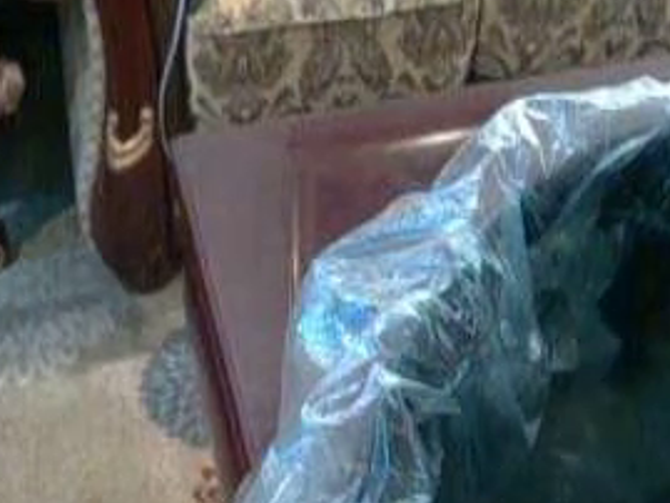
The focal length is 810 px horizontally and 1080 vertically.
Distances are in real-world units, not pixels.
direct distance pixel x=170, y=357–pixel x=481, y=31 - 0.74 m.
distance from camera to pixel x=486, y=68 - 1.62 m.
pixel x=123, y=16–pixel x=462, y=110 distance - 0.61 m.
true distance pixel x=486, y=68 to pixel x=138, y=38 - 0.66 m.
closer to viewer pixel x=462, y=110 vs pixel x=138, y=38 - Pixel x=462, y=110.
